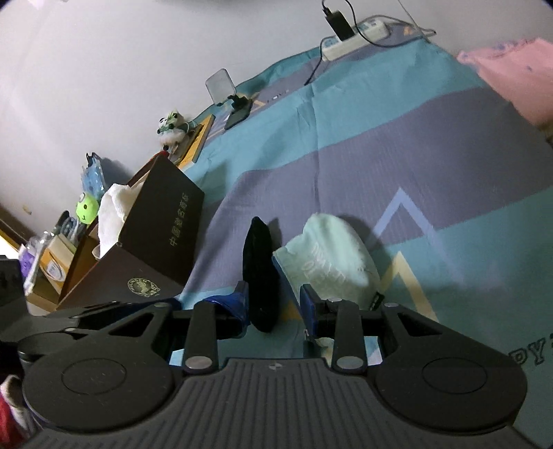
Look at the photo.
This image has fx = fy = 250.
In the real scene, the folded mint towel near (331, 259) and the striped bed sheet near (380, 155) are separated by 127 millimeters, point to point.
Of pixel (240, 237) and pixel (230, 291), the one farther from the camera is pixel (240, 237).
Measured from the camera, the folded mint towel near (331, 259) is 195 millimeters away.
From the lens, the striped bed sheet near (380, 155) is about 244 millimeters away.
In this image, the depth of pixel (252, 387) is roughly 47 millimeters.
